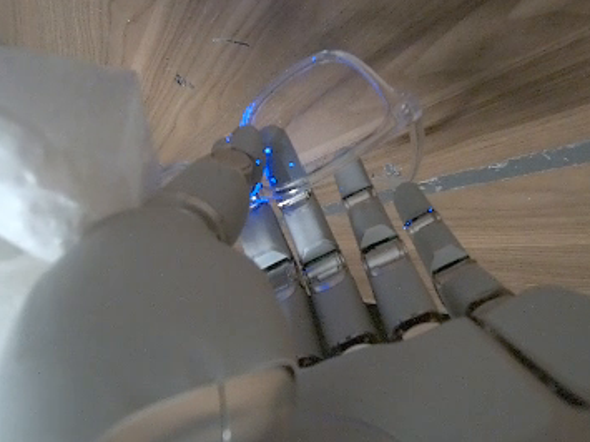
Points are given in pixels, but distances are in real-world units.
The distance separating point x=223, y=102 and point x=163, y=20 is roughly 8.3 centimetres.
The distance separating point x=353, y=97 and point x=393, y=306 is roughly 22.3 centimetres.
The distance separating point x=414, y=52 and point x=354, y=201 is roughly 14.8 centimetres.
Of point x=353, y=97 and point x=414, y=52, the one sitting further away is point x=353, y=97.
